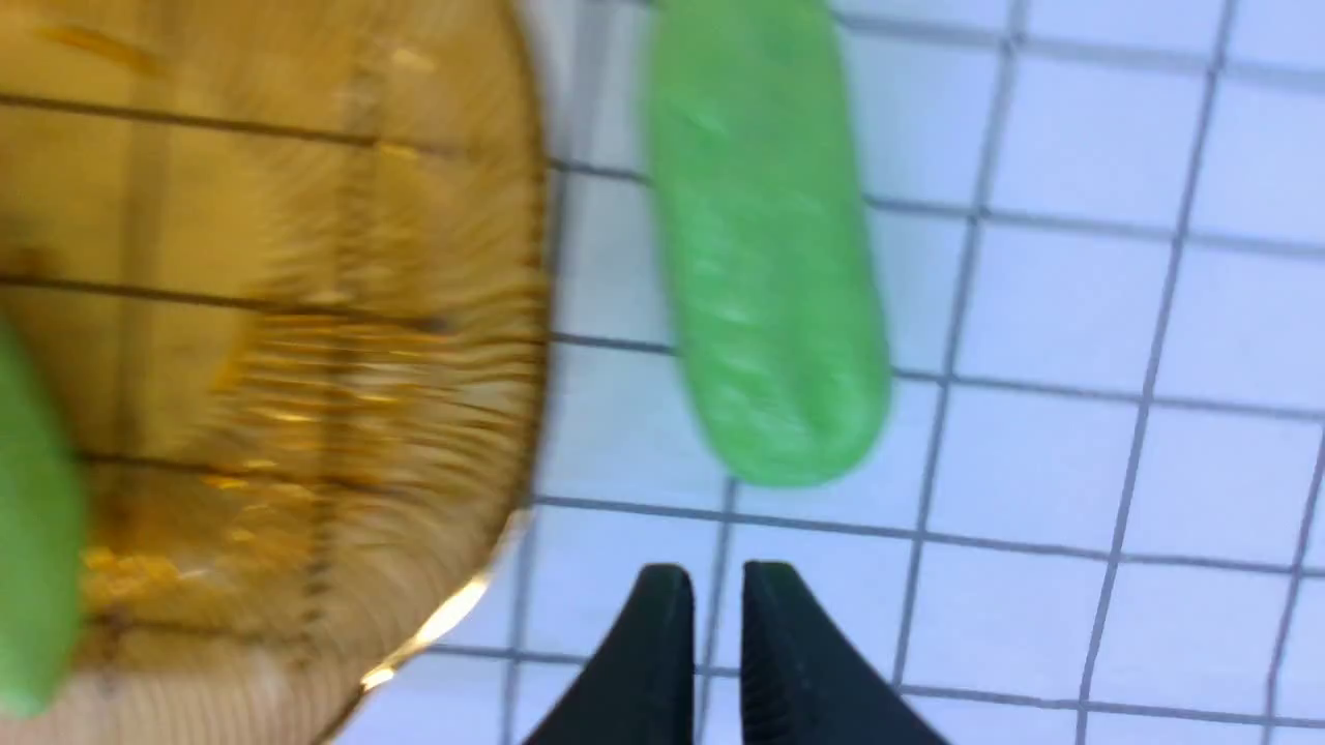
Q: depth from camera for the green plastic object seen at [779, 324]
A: Its depth is about 0.198 metres.
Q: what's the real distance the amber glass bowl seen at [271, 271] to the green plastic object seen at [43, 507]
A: 0.070 metres or so.
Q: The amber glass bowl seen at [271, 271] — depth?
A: Close to 0.214 metres.
